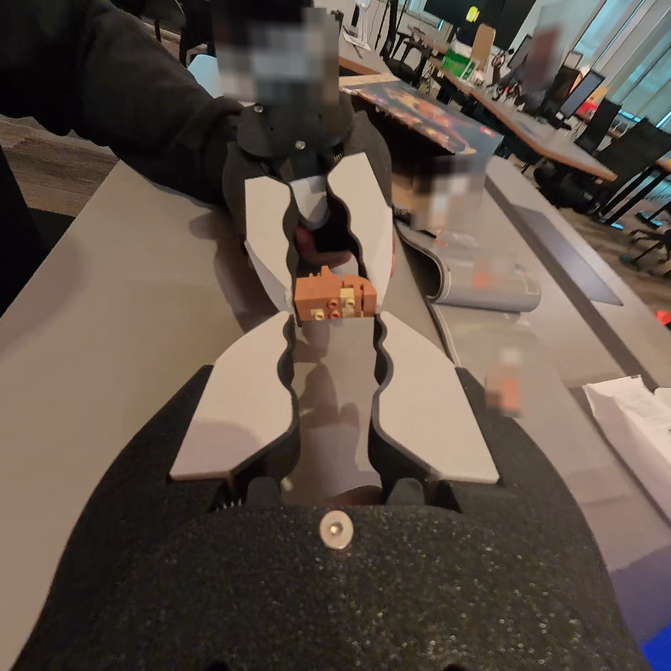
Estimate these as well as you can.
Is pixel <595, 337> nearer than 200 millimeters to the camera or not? no
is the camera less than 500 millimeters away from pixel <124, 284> yes
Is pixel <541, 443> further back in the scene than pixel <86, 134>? no
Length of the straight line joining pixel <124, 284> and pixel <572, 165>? 2648 millimeters
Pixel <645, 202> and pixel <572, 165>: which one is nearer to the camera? pixel <572, 165>
